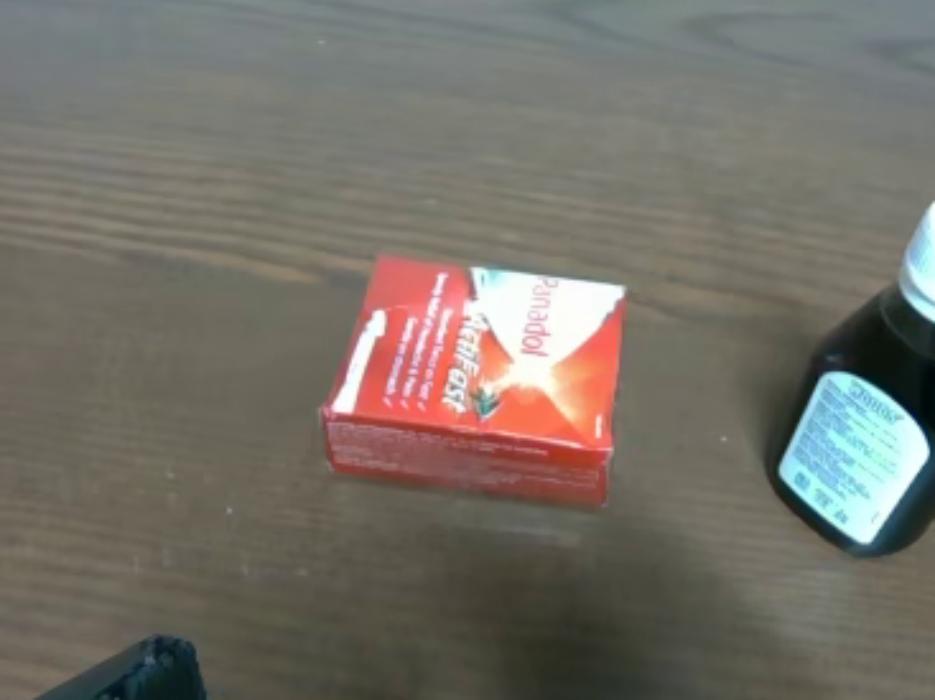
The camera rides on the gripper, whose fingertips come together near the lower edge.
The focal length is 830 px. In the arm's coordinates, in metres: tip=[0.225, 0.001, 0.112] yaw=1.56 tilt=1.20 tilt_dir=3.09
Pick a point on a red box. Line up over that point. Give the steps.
Red box: at (472, 406)
Going straight down, the gripper lands: below the picture
Error right in the picture ≈ -0.021 m
Error up in the picture ≈ 0.120 m
Picture right, in the arm's axes = (cos(yaw), sin(yaw)) = (cos(1.56), sin(1.56)) = (0.011, 1.000)
Picture up, in the arm's axes = (-sin(yaw), cos(yaw)) = (-1.000, 0.011)
Move = error right × picture right + error up × picture up = -0.021 × (0.011, 1.000) + 0.120 × (-1.000, 0.011) = (-0.120, -0.020) m
New position = tip + move = (0.225, 0.001) + (-0.120, -0.020) = (0.105, -0.019) m
Distance to move = √((-0.120)² + (-0.020)²) = 0.122 m
Already lined up (within 0.02 m)? 0.122 ≥ 0.02, so no
